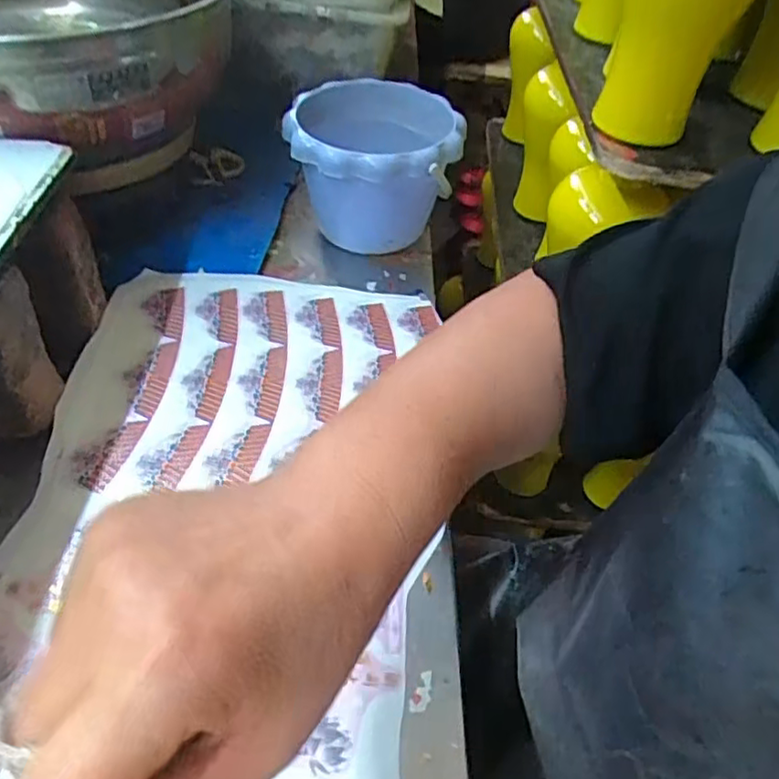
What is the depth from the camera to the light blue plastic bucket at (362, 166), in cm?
60.8
